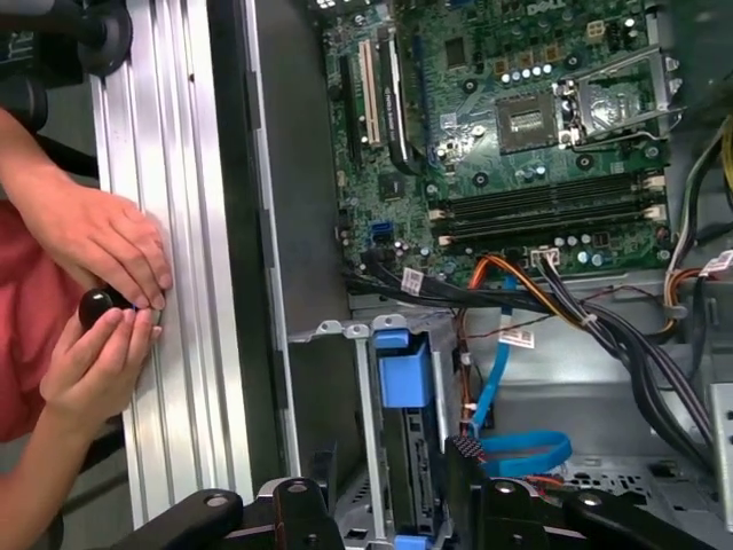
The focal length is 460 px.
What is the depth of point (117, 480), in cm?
136.0
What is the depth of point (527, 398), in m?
0.365
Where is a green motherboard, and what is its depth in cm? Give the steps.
Position in the image: (462, 159)
Edge pixels: (335, 149), (659, 125)
Span in the image = sqrt((659 - 335)^2 + (149 - 125)^2) = 325 px
Real span: about 24.4 cm
Distance from the camera = focal length * real span / span in the image = 460 * 24.4 / 325 = 34.5 cm
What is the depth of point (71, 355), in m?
0.428
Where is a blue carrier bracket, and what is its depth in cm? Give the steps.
Position in the image: (403, 352)
Edge pixels: (399, 329), (410, 407)
Span in the image = sqrt((410 - 399)^2 + (407 - 329)^2) = 79 px
Real span: about 4.1 cm
Distance from the camera = focal length * real span / span in the image = 460 * 4.1 / 79 = 23.9 cm
